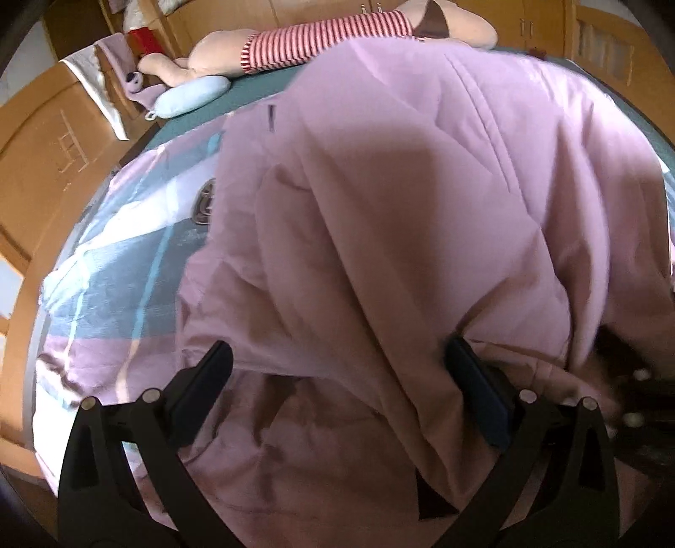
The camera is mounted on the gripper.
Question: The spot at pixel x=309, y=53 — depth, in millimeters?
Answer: about 599 mm

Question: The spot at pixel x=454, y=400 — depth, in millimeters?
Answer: about 82 mm

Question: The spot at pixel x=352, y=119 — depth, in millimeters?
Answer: about 116 mm

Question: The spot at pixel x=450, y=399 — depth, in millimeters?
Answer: about 83 mm

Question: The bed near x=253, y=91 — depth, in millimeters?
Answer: about 575 mm

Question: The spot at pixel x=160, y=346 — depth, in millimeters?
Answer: about 188 mm

